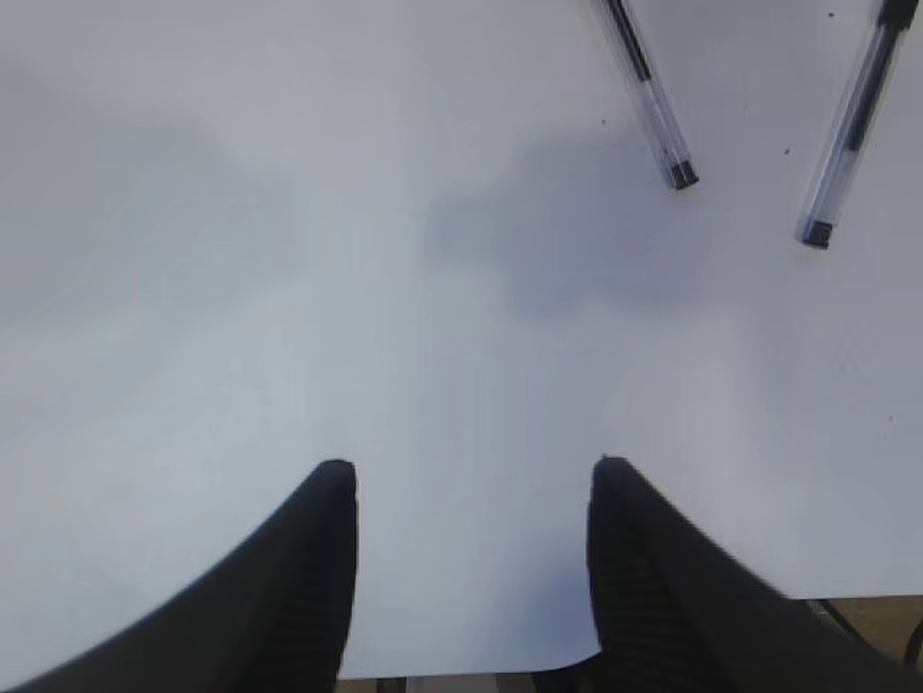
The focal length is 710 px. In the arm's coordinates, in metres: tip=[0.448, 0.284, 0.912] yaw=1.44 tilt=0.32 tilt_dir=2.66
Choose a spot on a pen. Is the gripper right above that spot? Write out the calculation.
Pen: pixel (838, 181)
Spot straight below the gripper: (426, 386)
Error right in the image ≈ 0.152 m
Error up in the image ≈ 0.077 m
Image right, in the arm's axes = (cos(yaw), sin(yaw)) = (cos(1.44), sin(1.44)) = (0.130, 0.991)
Image up, in the arm's axes = (-sin(yaw), cos(yaw)) = (-0.991, 0.130)
Move = error right · image right + error up · image up = 0.152 · (0.130, 0.991) + 0.077 · (-0.991, 0.130) = (-0.057, 0.161) m
Target = tip + move = (0.448, 0.284) + (-0.057, 0.161) = (0.391, 0.445) m
Distance to move = √((-0.057)² + 0.161²) = 0.171 m
Lined up (within 0.02 m)? 0.171 ≥ 0.02, so no
